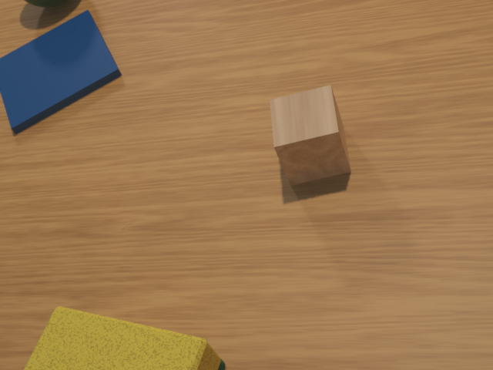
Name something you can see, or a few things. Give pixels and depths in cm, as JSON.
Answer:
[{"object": "tile", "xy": [55, 71], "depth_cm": 53.6}]

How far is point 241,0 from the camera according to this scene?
52.9cm

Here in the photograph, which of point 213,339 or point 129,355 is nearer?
point 129,355

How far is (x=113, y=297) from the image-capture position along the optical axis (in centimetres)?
40.4

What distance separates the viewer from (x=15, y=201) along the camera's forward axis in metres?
0.475

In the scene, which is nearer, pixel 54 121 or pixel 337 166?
pixel 337 166

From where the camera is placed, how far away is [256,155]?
0.434 metres

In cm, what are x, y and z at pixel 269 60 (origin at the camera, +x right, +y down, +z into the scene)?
(1.5, -8.4, 48.1)

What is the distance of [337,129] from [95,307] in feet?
0.552

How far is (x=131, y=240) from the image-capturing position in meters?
0.425

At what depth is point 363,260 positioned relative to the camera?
0.369 m

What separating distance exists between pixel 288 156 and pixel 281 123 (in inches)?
0.73

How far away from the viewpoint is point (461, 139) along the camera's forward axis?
0.395 metres

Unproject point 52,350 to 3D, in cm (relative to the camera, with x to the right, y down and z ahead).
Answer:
(-9.7, 8.3, 35.8)

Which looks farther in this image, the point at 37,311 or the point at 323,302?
the point at 37,311

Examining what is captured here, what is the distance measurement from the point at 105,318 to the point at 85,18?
0.293 metres

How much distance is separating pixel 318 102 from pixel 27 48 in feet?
0.922

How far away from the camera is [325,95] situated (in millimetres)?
396
